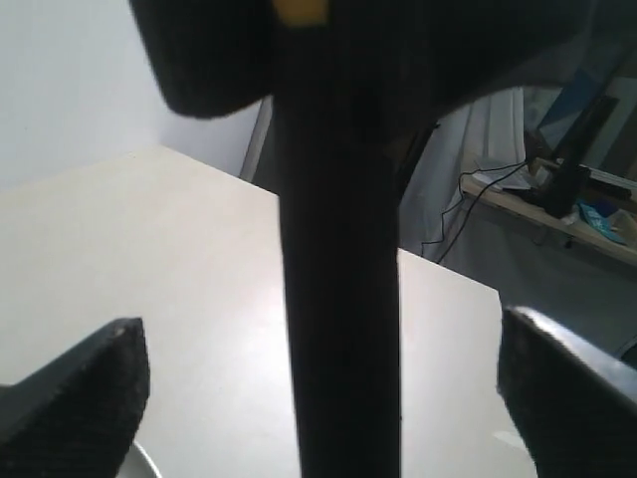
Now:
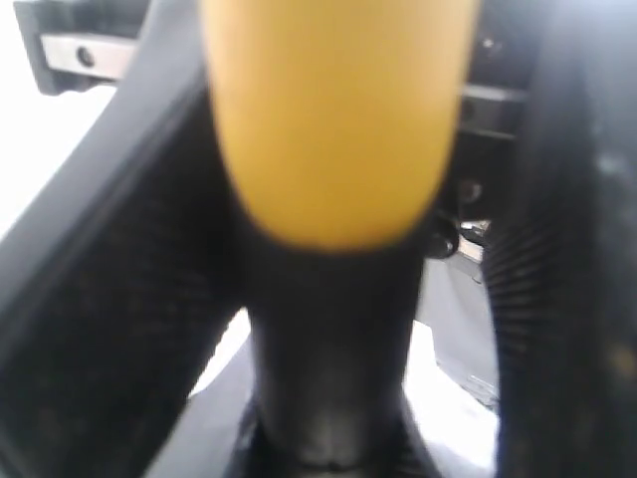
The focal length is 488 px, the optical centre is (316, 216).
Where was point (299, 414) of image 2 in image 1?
on the gripper
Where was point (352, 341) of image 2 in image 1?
on the gripper
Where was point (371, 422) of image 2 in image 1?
on the gripper
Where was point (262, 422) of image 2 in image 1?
on the gripper
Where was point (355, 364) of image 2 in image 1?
on the gripper
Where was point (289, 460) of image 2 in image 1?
on the gripper
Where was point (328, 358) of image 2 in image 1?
on the gripper
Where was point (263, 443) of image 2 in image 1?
on the gripper
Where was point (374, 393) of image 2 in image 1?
on the gripper
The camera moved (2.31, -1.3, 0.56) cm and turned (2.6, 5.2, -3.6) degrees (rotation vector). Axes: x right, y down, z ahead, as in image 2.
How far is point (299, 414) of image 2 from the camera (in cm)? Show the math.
In image 1: it moves with the camera, so can't triangulate
Estimated depth ≈ 6.8 cm
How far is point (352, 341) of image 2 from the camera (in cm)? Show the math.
In image 1: it moves with the camera, so can't triangulate
Estimated depth ≈ 6.4 cm
